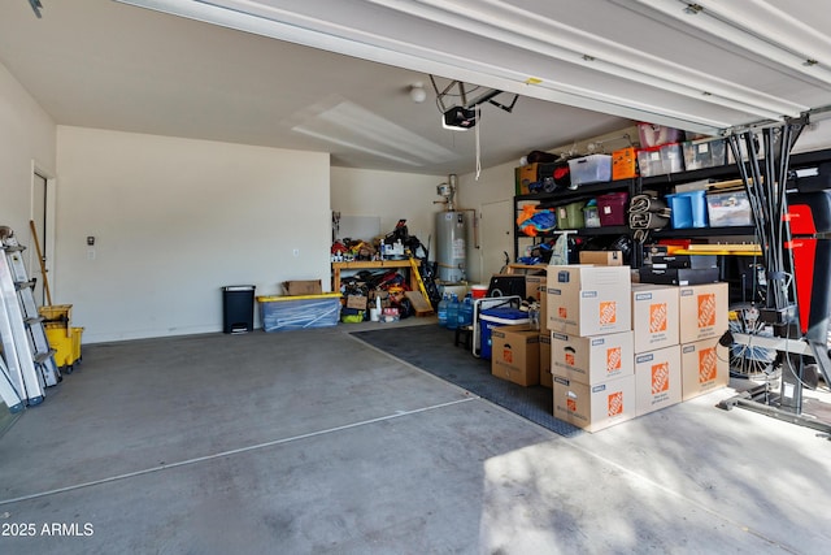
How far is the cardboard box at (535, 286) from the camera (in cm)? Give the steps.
Endpoints: (535, 274), (535, 300)
Physical size ≈ 26.7 cm
Apparent size = 300 − 274 = 26 px
Focal length ≈ 410 px
Depth = focal length × physical size ÷ apparent size = 410 × 26.7 ÷ 26 = 421.0 cm
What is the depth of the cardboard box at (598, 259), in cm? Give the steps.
Endpoints: (579, 258), (622, 258)
Physical size ≈ 32.5 cm
Apparent size = 622 − 579 = 43 px
Depth = focal length × physical size ÷ apparent size = 410 × 32.5 ÷ 43 = 309.9 cm
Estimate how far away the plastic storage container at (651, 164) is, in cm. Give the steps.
Endpoints: (649, 148), (649, 176)
Physical size ≈ 31.4 cm
Apparent size = 176 − 148 = 28 px
Depth = focal length × physical size ÷ apparent size = 410 × 31.4 ÷ 28 = 459.8 cm
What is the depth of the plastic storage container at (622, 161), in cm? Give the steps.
Endpoints: (625, 147), (625, 179)
Physical size ≈ 36.8 cm
Apparent size = 179 − 147 = 32 px
Depth = focal length × physical size ÷ apparent size = 410 × 36.8 ÷ 32 = 471.5 cm
